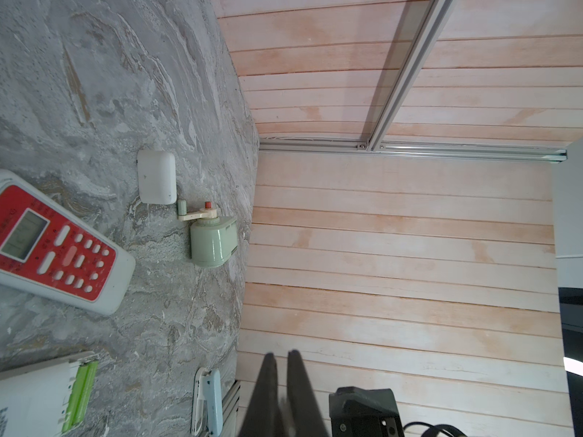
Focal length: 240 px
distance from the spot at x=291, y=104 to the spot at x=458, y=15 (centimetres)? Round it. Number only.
38

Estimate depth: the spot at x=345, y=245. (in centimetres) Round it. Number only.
81

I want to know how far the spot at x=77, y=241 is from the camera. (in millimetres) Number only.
174

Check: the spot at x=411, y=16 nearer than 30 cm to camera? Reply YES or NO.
NO

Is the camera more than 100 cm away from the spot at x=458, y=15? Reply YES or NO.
NO

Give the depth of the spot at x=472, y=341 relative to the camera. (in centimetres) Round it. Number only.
74

